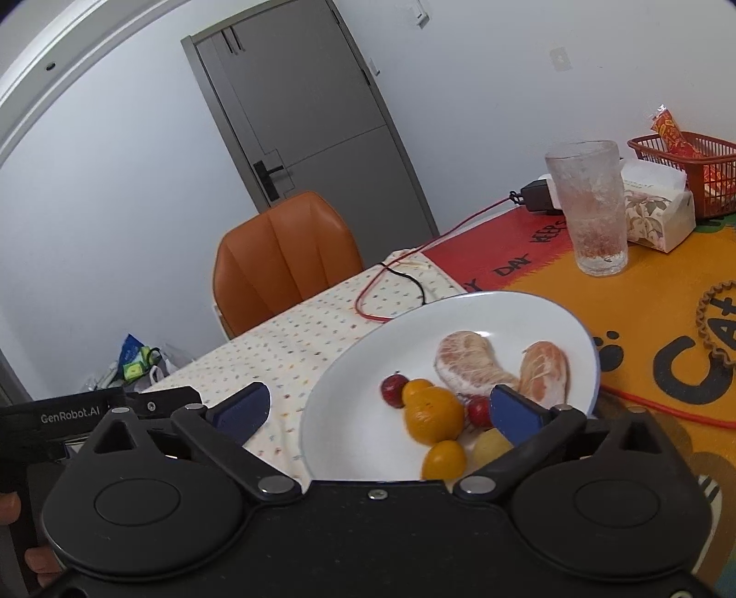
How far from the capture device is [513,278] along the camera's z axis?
375mm

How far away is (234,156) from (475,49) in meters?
1.387

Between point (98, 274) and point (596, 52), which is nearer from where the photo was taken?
point (596, 52)

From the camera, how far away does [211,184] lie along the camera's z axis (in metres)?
1.676

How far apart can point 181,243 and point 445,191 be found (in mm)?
1494

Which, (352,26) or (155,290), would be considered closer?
(352,26)

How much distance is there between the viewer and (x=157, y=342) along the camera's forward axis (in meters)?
1.872

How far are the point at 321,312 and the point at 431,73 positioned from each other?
1.097m

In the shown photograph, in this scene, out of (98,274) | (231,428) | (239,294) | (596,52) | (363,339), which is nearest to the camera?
(231,428)

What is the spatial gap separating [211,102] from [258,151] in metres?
0.425

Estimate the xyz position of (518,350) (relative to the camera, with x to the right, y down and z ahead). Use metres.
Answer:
(0.107, 0.036, 0.247)

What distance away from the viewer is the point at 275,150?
1689mm

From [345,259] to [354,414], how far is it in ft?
2.414

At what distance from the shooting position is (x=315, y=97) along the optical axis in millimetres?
1633

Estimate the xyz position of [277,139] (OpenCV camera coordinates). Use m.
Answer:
(-0.551, -0.897, 1.670)

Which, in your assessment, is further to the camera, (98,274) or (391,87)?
(98,274)

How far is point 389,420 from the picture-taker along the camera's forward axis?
0.256 meters

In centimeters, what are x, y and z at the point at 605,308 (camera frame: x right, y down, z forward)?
(20.3, 0.4, 26.0)

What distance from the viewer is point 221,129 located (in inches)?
61.92

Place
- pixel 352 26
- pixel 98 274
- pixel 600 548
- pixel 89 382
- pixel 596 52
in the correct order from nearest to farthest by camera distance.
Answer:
pixel 600 548 < pixel 596 52 < pixel 352 26 < pixel 98 274 < pixel 89 382

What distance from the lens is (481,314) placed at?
0.931 ft

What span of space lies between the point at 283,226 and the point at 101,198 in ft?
4.929

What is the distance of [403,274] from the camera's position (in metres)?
0.473
